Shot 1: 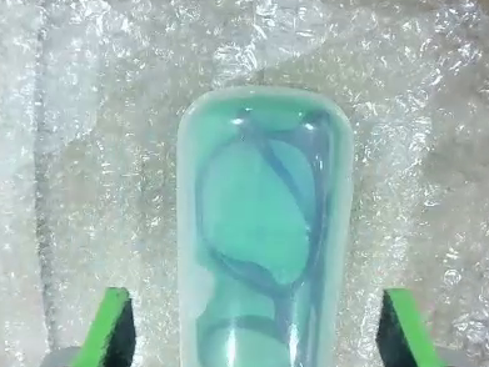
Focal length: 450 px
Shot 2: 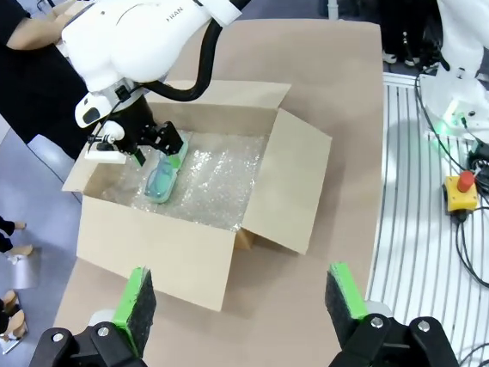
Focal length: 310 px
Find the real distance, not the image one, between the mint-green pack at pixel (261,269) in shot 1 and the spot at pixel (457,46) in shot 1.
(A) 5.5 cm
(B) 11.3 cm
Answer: B
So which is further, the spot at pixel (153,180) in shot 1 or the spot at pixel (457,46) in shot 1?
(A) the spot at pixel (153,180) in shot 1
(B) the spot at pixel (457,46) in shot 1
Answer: A
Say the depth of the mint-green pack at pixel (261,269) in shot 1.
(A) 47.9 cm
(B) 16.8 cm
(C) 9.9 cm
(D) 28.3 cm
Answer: B
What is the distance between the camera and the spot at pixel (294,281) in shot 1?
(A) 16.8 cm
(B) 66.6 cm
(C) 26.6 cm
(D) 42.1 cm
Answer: A
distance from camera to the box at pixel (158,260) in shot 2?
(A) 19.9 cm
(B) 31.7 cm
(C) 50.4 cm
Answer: C
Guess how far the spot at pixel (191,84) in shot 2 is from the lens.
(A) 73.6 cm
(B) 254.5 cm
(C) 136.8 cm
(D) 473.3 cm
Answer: A
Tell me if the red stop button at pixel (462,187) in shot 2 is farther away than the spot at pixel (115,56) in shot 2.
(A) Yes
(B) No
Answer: A
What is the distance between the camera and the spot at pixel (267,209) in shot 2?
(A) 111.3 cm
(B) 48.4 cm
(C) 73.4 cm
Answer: B
